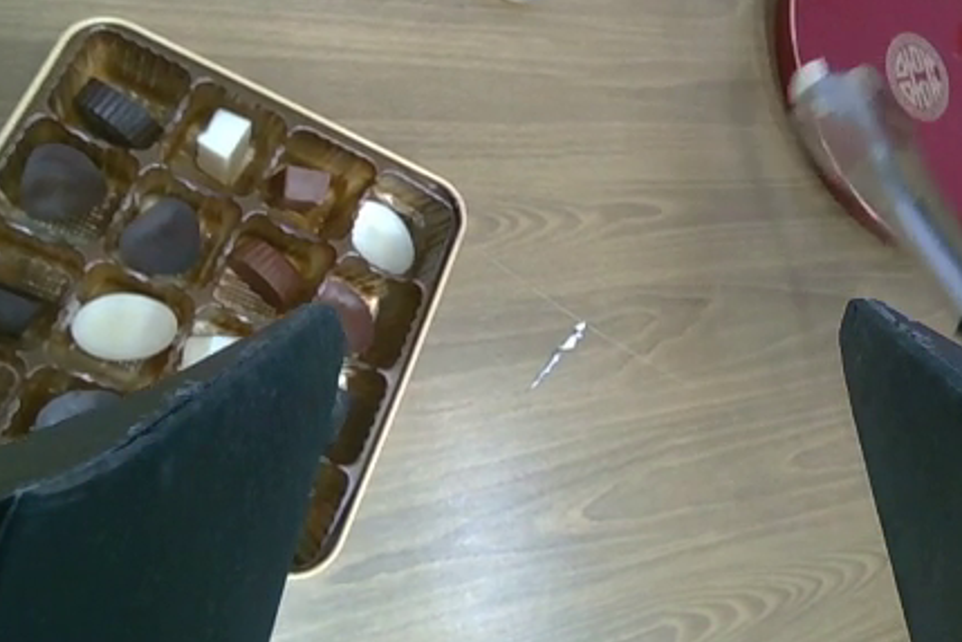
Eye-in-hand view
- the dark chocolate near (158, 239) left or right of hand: Left
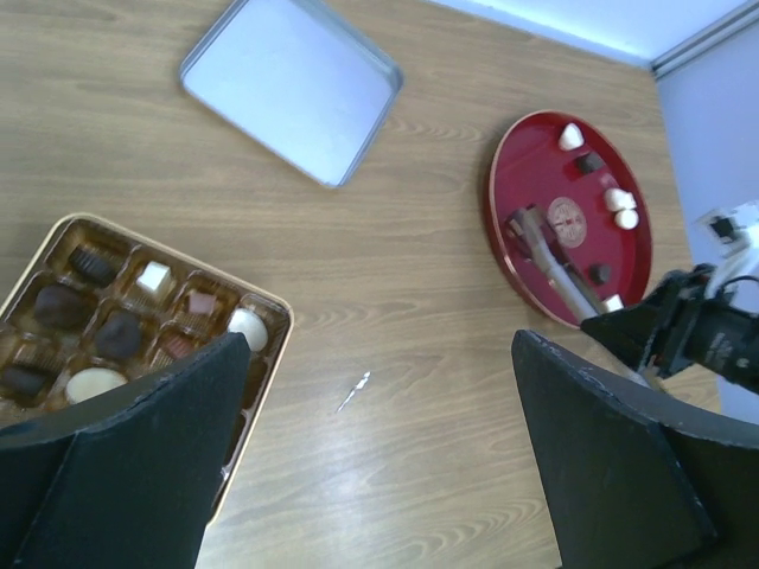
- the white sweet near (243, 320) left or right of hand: Left
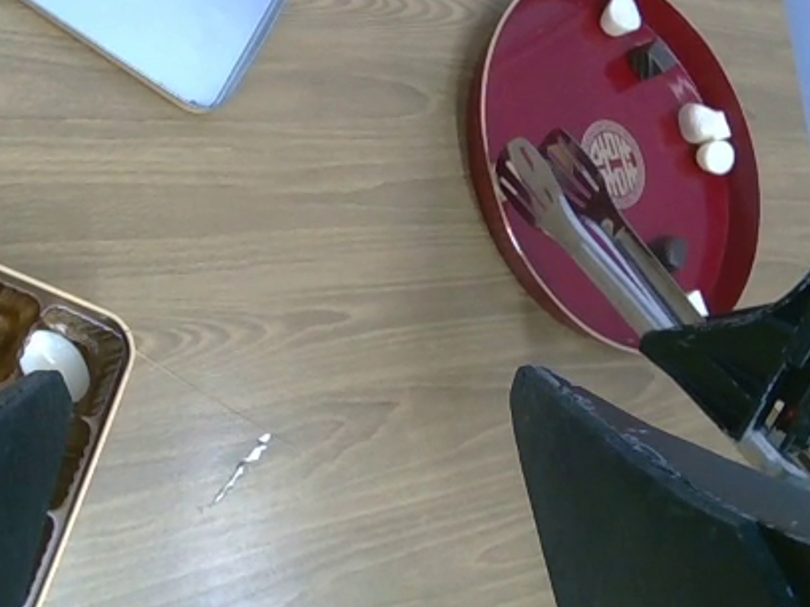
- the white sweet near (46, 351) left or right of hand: Left
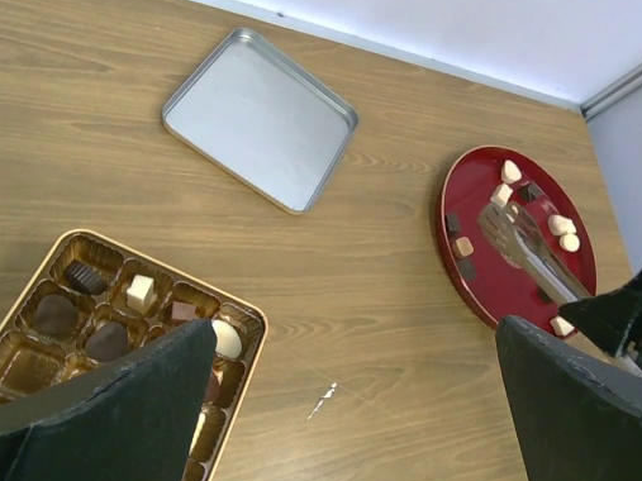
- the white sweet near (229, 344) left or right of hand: Left
